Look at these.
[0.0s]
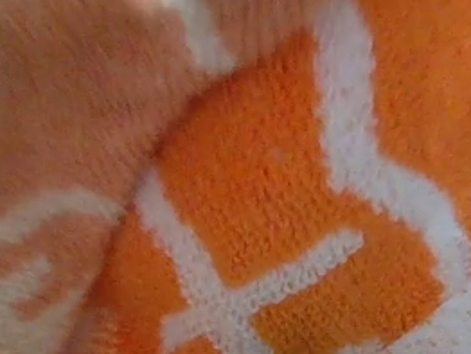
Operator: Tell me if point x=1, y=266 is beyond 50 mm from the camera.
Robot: Yes
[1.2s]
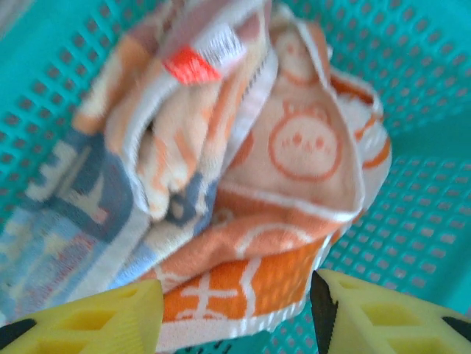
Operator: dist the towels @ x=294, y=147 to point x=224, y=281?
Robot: 95 mm
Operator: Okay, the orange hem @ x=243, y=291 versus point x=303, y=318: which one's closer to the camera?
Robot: The orange hem @ x=243, y=291
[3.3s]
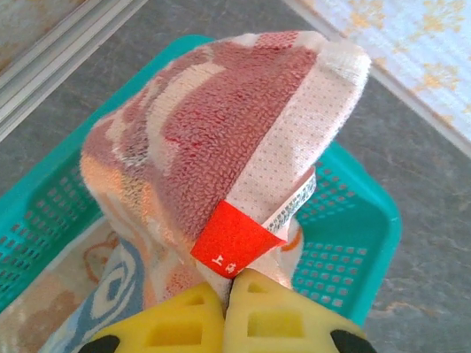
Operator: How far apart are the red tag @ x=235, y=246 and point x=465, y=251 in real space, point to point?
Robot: 525 mm
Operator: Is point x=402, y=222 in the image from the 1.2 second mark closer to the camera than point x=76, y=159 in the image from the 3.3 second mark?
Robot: Yes
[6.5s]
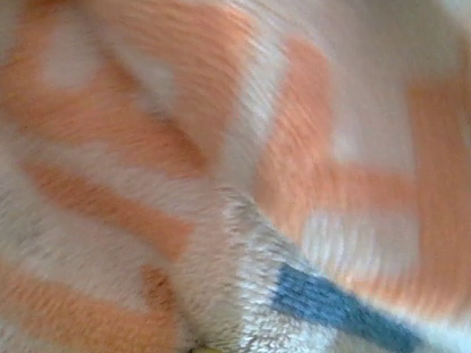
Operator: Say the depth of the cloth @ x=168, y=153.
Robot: 79 mm
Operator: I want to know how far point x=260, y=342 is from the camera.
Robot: 85 mm
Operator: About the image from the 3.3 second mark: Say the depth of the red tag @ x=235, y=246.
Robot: 79 mm
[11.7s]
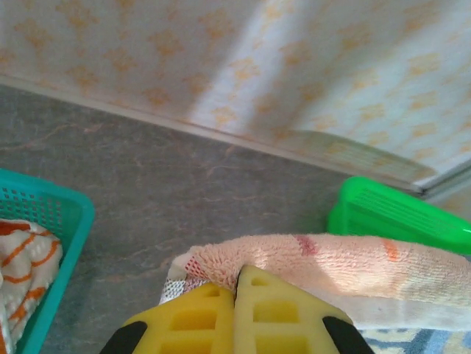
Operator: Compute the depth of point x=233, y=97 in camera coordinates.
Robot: 581 mm
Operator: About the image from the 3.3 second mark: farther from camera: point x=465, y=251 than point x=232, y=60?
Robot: Yes
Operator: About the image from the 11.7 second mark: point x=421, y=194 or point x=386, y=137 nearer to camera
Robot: Point x=386, y=137
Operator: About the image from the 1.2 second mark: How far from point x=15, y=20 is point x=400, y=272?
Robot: 247 mm
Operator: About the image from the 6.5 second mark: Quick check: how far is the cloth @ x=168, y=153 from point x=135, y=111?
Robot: 9 mm
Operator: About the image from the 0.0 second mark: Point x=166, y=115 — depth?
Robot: 95 mm
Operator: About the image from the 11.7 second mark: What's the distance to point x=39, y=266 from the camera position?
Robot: 385 mm
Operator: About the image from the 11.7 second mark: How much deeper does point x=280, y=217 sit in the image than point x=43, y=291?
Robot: 216 mm
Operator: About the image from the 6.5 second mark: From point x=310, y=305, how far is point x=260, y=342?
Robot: 12 mm
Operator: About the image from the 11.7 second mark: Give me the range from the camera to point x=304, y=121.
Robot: 632 mm
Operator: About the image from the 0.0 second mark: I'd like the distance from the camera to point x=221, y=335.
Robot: 103 mm
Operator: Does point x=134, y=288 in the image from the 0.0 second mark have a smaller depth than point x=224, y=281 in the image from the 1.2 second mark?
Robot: Yes
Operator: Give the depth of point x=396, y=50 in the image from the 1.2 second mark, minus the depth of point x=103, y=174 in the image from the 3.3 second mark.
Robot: 88 mm
